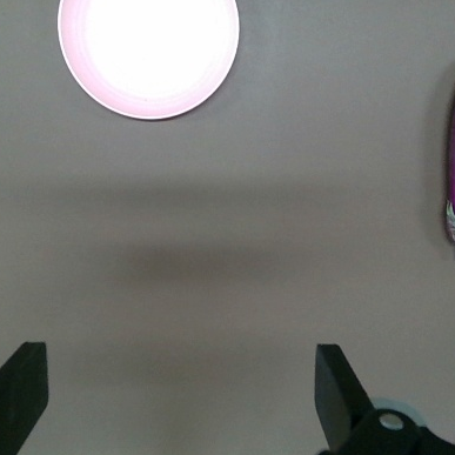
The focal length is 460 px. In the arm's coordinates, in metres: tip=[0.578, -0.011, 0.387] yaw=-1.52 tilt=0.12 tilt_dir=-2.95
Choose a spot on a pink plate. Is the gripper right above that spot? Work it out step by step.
Pink plate: at (149, 18)
Going straight down, the gripper lands at: (197, 167)
Offset right in the picture ≈ -0.048 m
Offset up in the picture ≈ 0.172 m
Picture right, in the arm's axes = (cos(yaw), sin(yaw)) = (cos(-1.52), sin(-1.52)) = (0.051, -0.999)
Picture up, in the arm's axes = (-sin(yaw), cos(yaw)) = (0.999, 0.051)
Move = offset right × picture right + offset up × picture up = -0.048 × (0.051, -0.999) + 0.172 × (0.999, 0.051) = (0.169, 0.057) m
Goal = tip + move = (0.578, -0.011) + (0.169, 0.057) = (0.747, 0.046) m
Length of the move = √(0.169² + 0.057²) = 0.178 m
Lined up (within 0.02 m)? 0.178 ≥ 0.02, so no
